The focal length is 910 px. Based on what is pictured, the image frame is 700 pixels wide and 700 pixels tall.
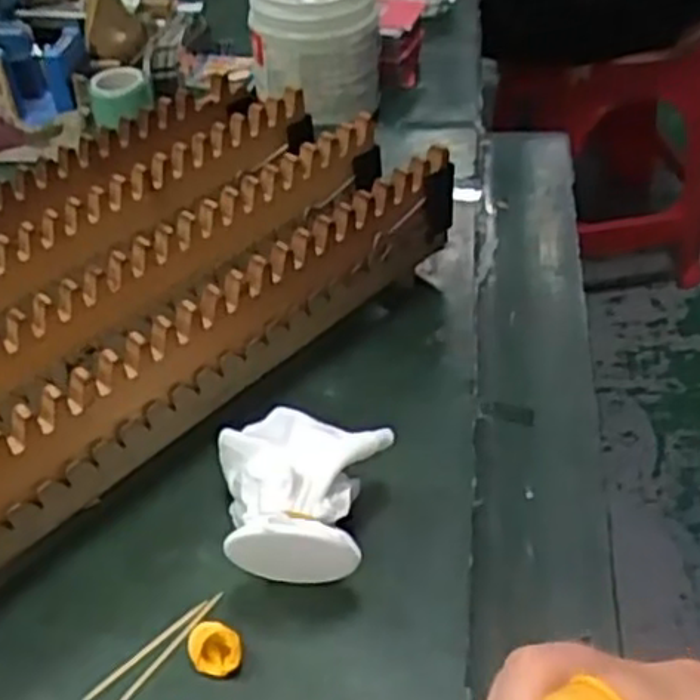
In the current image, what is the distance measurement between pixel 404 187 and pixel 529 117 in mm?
1070

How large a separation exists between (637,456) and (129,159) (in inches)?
41.55

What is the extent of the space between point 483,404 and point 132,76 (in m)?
0.325

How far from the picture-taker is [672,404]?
56.81 inches

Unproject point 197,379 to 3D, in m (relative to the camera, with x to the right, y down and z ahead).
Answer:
(-0.071, 0.014, 0.419)

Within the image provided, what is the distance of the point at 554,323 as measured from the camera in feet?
1.678

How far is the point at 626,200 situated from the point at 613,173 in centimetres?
9.8

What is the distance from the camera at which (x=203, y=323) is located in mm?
410

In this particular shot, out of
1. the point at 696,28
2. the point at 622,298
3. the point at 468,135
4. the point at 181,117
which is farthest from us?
the point at 622,298

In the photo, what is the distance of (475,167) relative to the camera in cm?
62.1

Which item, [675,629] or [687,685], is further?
[675,629]

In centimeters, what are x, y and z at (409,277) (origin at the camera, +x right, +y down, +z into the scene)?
(3.3, -4.1, 51.9)

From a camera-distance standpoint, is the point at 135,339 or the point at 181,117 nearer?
the point at 135,339

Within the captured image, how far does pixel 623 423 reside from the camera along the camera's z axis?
1.427 metres

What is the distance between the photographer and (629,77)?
4.598 ft

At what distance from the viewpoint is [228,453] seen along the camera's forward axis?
404 mm

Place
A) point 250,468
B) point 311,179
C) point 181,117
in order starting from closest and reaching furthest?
point 250,468, point 311,179, point 181,117

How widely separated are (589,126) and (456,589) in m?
1.227

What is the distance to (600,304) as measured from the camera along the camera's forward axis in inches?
63.70

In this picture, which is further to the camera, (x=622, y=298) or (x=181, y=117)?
(x=622, y=298)

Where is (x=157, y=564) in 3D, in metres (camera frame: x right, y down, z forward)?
(-0.084, 0.093, 0.395)

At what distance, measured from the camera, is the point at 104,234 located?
481 mm

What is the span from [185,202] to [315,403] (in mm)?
143
